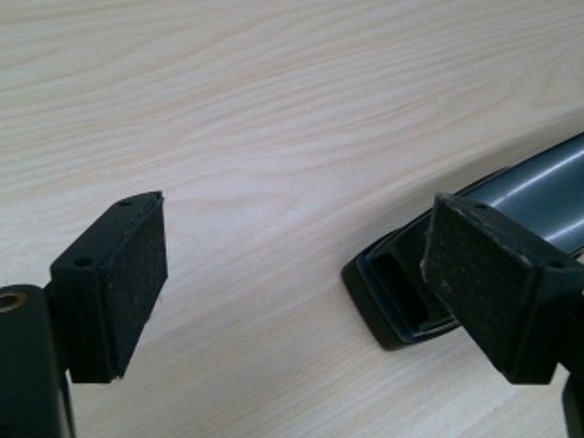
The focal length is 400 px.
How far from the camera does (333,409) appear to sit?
6.63 inches

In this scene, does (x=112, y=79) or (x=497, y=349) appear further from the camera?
(x=112, y=79)

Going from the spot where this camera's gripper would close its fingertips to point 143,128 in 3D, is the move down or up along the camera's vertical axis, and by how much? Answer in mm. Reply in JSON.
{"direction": "up", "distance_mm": 51}

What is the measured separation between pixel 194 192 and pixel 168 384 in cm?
9.0

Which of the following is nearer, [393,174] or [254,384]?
[254,384]

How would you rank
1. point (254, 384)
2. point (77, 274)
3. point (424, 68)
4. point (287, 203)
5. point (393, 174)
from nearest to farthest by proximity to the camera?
point (77, 274), point (254, 384), point (287, 203), point (393, 174), point (424, 68)

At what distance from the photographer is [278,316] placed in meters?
0.180

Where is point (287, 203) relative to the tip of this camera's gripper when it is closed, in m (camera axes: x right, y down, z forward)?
(-0.006, -0.010, 0.096)

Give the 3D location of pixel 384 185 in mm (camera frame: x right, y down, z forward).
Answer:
(52, -19, 228)

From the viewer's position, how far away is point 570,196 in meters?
0.169

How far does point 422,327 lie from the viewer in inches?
6.74

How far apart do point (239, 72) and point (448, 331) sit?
185 millimetres

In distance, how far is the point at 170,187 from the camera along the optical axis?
0.197m

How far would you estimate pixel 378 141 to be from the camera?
242 mm

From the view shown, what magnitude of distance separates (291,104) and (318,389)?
0.520 feet

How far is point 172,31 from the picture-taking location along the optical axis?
0.245 meters

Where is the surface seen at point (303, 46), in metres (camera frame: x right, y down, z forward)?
(0.008, -0.115, 0.265)

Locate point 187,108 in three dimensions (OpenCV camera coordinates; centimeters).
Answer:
(-5.9, -6.2, 22.1)

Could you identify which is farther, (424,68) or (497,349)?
(424,68)

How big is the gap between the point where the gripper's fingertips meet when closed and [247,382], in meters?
0.088

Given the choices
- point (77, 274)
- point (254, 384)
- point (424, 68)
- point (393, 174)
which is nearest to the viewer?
point (77, 274)

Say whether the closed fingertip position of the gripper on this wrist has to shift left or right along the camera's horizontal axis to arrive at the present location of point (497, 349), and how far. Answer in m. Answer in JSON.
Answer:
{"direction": "right", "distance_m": 0.039}

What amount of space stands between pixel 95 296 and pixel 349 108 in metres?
0.210

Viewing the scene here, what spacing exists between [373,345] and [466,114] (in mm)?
174

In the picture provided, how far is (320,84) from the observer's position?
0.252m

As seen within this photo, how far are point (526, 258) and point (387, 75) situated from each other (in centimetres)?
22.2

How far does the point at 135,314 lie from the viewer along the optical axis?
84mm
